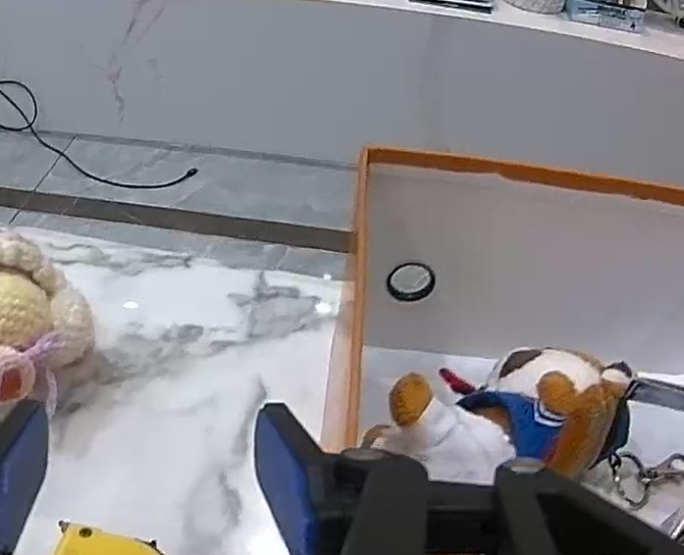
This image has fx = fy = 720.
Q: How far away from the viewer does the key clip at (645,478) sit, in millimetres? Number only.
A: 326
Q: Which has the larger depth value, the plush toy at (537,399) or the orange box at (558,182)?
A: orange box
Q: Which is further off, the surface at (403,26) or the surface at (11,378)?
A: surface at (403,26)
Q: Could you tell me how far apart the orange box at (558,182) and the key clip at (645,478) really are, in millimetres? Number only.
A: 145
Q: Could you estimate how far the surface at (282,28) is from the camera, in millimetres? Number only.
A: 1150
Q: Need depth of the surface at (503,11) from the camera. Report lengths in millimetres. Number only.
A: 1168
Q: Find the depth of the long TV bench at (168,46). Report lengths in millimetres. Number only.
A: 1177
